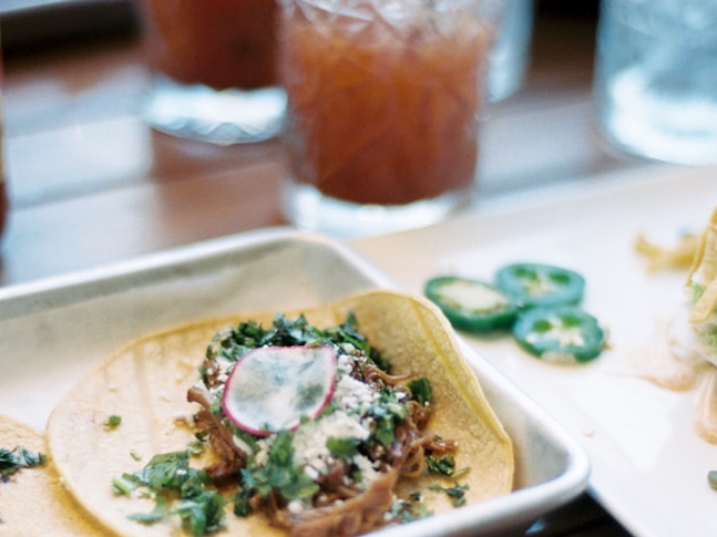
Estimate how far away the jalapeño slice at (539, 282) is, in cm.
69.8
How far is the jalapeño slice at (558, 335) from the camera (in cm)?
67.1
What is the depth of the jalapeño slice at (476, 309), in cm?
67.9
